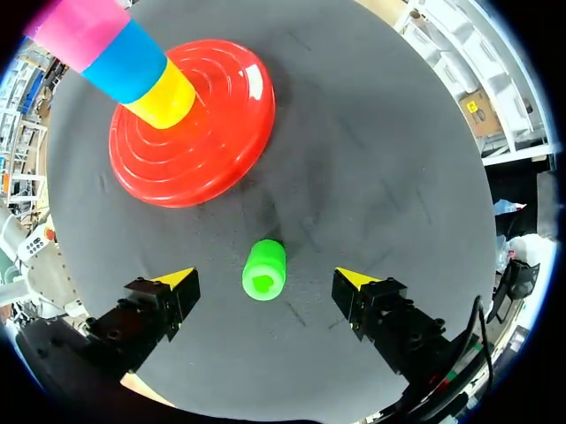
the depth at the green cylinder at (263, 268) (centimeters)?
It's roughly 9.4 cm from the lens.

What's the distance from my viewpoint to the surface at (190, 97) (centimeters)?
Roughly 11.6 cm from the viewpoint.

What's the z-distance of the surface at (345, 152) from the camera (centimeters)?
Its depth is about 14.0 cm.

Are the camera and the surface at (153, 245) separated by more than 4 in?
Yes.

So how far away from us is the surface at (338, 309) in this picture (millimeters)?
It's roughly 142 mm from the lens.

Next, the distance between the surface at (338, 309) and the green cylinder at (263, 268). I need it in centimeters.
The distance is about 10.0 cm.

